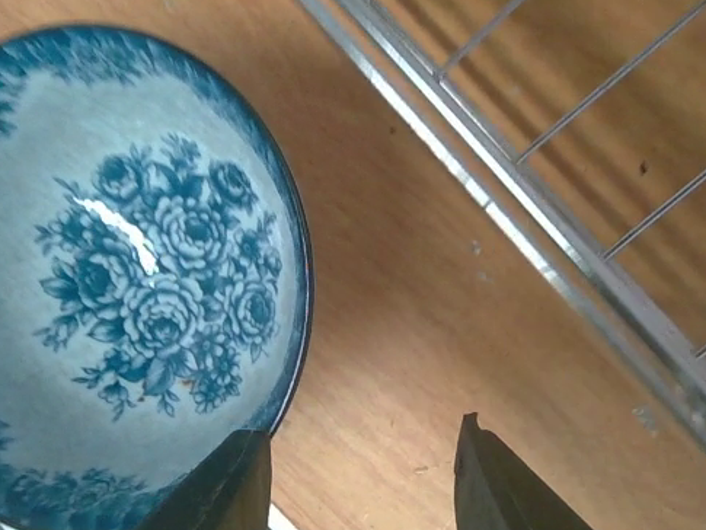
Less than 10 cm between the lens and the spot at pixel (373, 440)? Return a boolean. False
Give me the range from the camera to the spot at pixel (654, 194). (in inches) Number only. 6.1
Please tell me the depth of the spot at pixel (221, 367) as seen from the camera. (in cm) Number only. 15.9
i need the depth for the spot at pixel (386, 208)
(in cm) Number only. 17.0
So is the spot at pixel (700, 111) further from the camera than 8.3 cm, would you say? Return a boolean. True
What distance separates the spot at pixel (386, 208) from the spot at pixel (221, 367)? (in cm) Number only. 6.5
